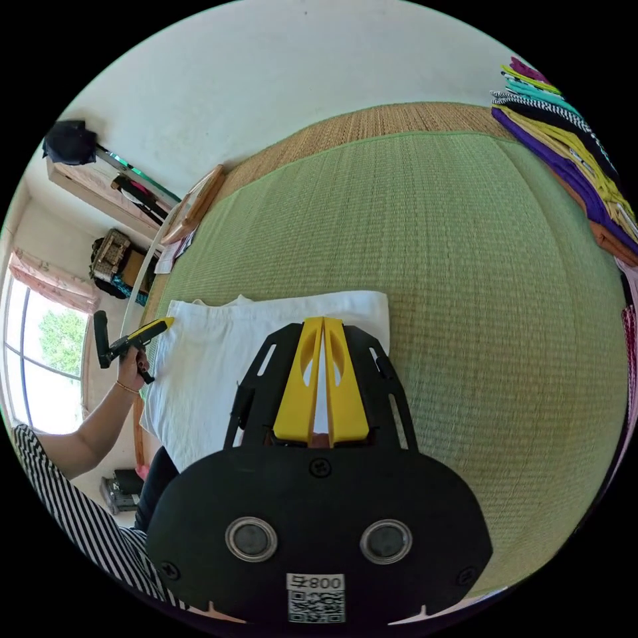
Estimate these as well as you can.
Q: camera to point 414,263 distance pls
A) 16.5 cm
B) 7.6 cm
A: A) 16.5 cm
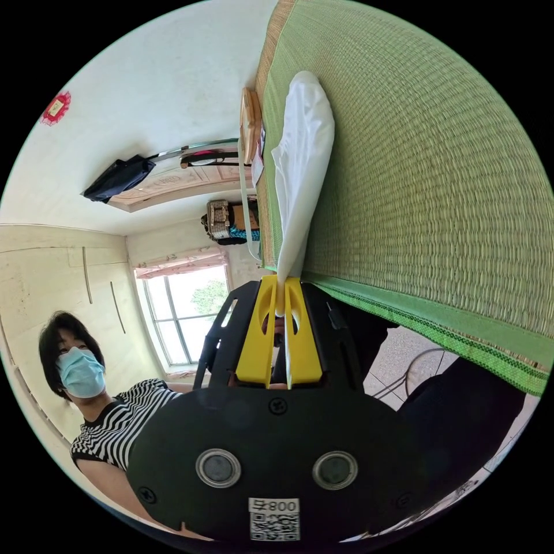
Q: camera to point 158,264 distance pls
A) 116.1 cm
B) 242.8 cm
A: B) 242.8 cm
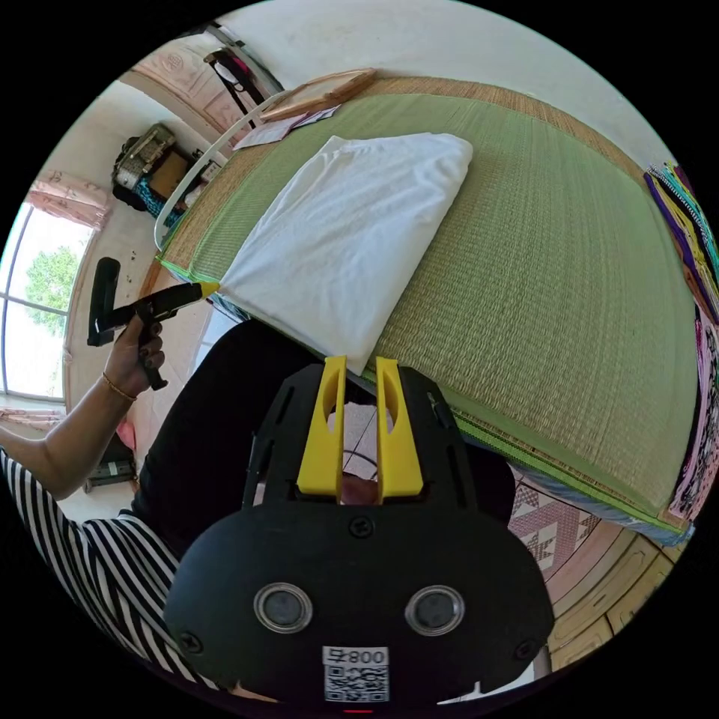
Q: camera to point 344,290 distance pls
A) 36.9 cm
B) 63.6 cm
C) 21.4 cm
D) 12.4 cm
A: C) 21.4 cm
